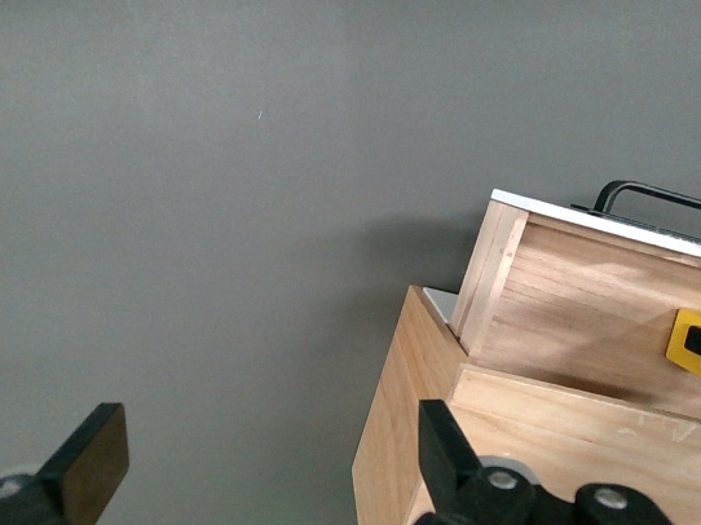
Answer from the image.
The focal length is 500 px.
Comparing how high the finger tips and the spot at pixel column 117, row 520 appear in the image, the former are higher.
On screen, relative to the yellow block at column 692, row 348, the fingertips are lower.
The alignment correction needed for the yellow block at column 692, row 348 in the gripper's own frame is 34 cm right and 5 cm down.
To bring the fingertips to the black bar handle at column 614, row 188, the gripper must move 26 cm right, 9 cm up and 25 cm forward.
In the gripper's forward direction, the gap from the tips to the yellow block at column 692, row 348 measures 26 cm.
